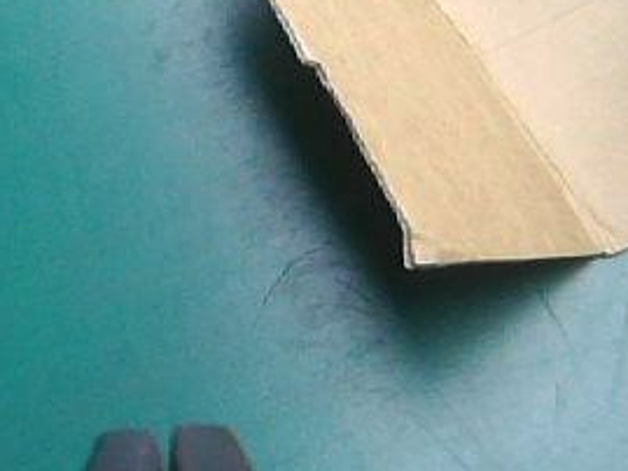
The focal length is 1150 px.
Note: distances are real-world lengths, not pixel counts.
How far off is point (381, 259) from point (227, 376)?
60 mm

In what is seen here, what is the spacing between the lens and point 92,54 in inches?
15.69

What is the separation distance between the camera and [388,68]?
12.74 inches

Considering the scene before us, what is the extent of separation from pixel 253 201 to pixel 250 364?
0.054m

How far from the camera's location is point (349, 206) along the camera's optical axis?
371 mm

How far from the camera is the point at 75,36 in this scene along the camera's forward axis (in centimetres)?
40.2

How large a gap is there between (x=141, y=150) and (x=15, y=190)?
0.149 ft

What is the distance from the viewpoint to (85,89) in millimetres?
394

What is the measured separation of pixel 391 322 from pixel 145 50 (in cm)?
12.9

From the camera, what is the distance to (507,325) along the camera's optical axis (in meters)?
0.354

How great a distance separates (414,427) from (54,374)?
112 mm

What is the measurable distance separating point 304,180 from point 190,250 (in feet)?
0.142

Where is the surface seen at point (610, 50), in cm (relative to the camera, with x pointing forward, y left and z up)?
(37.9, -9.2, 5.9)

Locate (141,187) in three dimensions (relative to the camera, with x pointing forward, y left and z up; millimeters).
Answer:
(379, 57, 16)

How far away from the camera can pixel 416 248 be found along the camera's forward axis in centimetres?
26.7

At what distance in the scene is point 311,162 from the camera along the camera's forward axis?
0.377 m

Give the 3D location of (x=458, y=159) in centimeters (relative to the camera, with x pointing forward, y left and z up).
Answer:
(32.0, -3.8, 2.1)

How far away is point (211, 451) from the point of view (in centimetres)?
11.0
